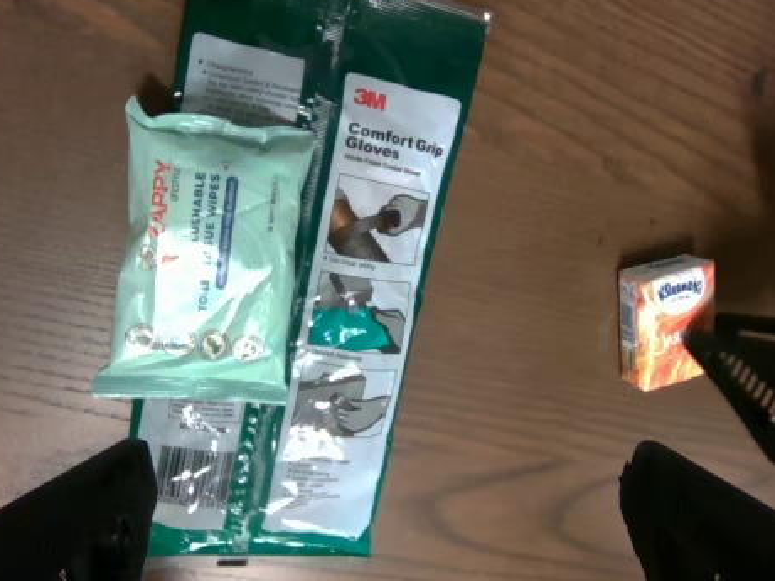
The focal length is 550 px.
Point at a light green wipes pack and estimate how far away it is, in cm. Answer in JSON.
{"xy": [218, 170], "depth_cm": 22.4}
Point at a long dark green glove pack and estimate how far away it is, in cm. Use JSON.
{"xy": [337, 56], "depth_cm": 25.0}
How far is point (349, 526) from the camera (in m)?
0.30
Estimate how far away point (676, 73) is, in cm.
31.6
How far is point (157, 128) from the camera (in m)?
0.22
